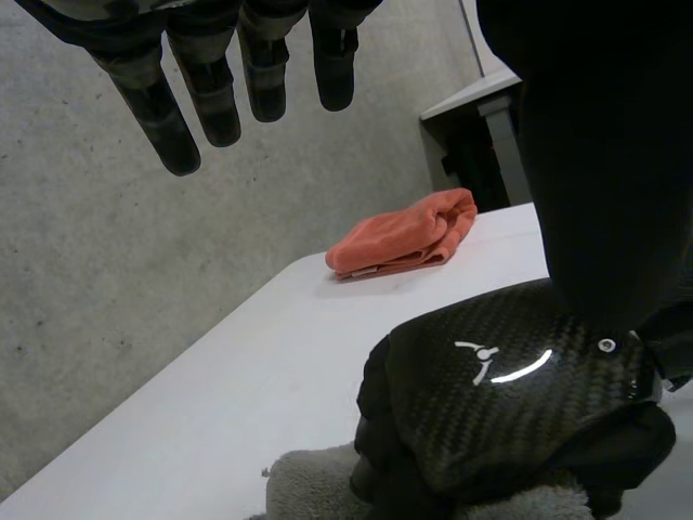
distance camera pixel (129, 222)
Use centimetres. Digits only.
71
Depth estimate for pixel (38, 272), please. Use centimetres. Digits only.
60
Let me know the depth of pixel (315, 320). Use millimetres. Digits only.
624
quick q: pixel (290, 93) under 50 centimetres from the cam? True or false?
False.
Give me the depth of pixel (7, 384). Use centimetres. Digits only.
55
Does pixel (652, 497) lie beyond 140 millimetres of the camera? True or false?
True.
